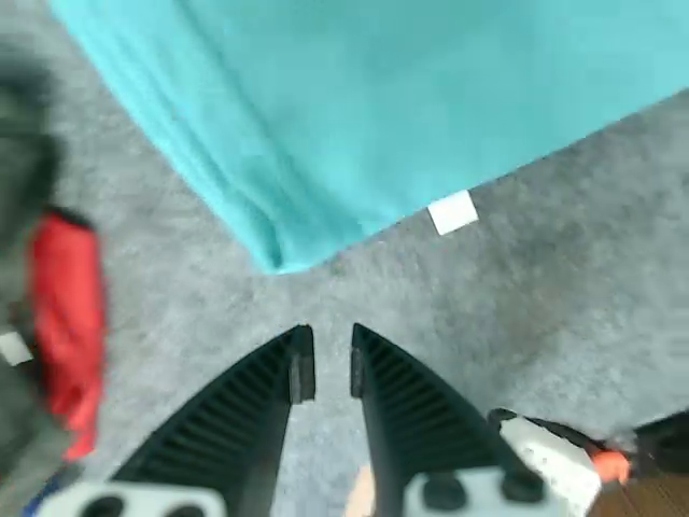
Give your best guess for how wide the small white tag at (452, 213) is. Give it in millimeters. A rough figure will do. Answer: 15 millimetres
The teal shirt at (410, 97) — depth? Give it in millimeters. A rough figure will do. Answer: 155 millimetres
Work out how far the small white tag at (452, 213) is from the camera's viewpoint. Give it in millimeters. A rough figure will do. Answer: 174 millimetres
